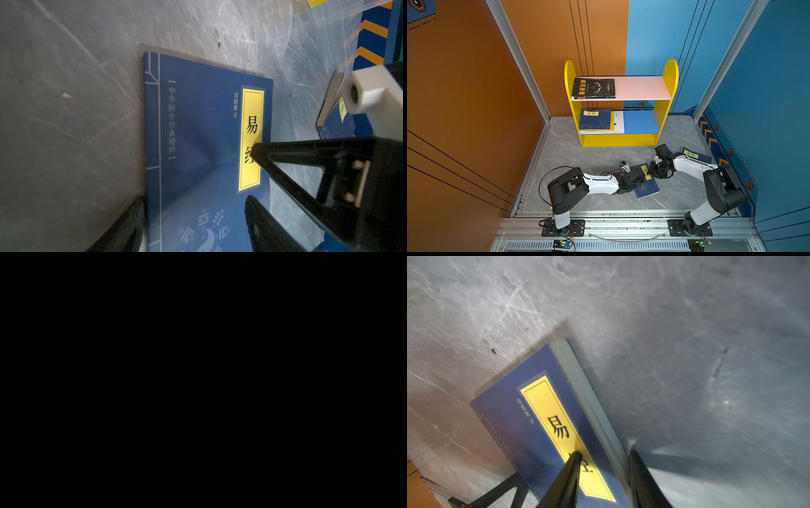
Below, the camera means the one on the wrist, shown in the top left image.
### Horizontal and vertical move so the jaws point at the yellow label at (250, 121)?
You'd go 55 mm right and 27 mm up.

### Forward gap along the approach axis between gripper tips and the yellow label at (250, 121)?
Estimated 62 mm.

